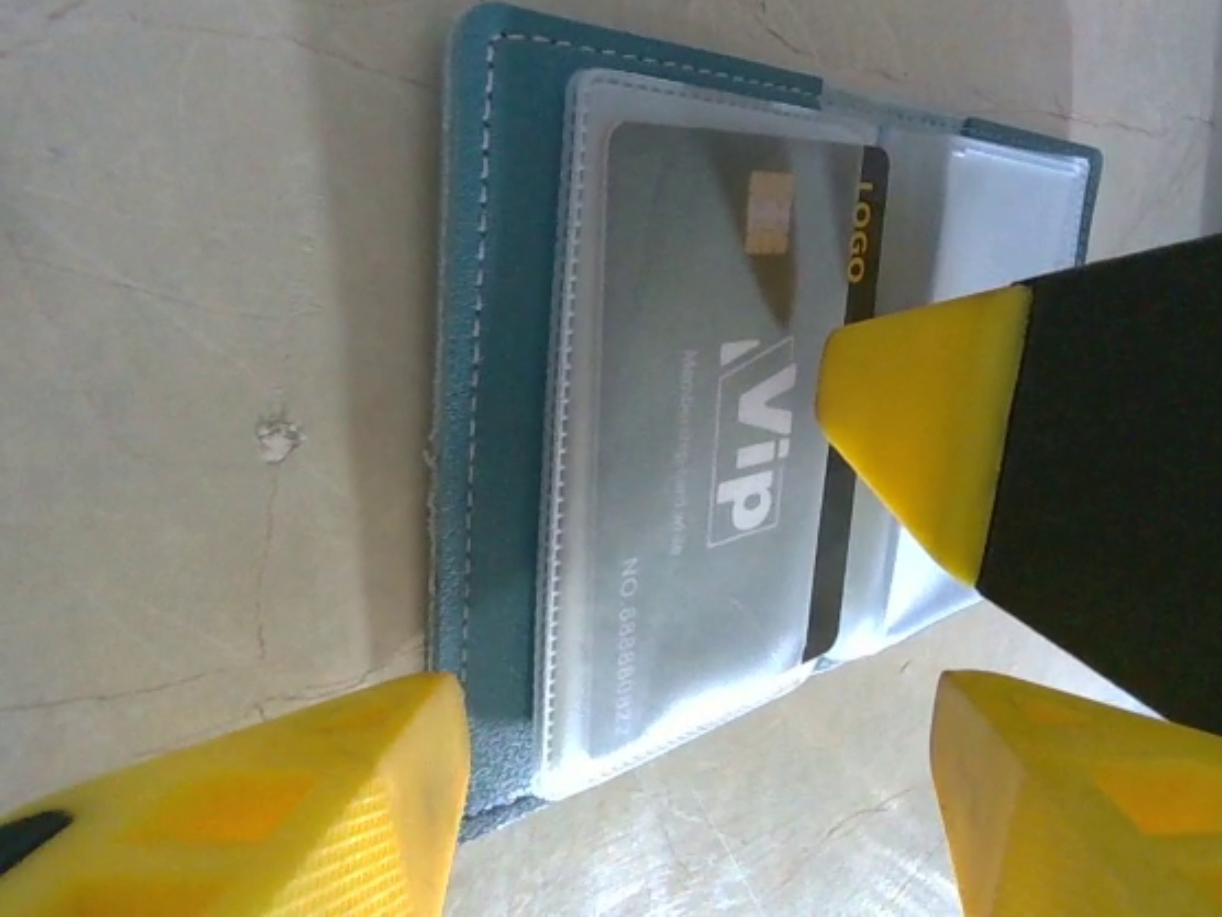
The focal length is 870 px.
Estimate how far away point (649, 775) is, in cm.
14.1
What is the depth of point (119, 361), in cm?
7.9
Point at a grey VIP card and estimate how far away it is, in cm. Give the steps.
Pixel: (726, 291)
Edges: (680, 712), (737, 135)
Apparent size = √((737 − 680)² + (712 − 135)²) = 580 px
Physical size ≈ 8.0 cm
Depth = focal length × physical size ÷ apparent size = 870 × 8.0 ÷ 580 = 12.0 cm
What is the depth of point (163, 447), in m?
0.083
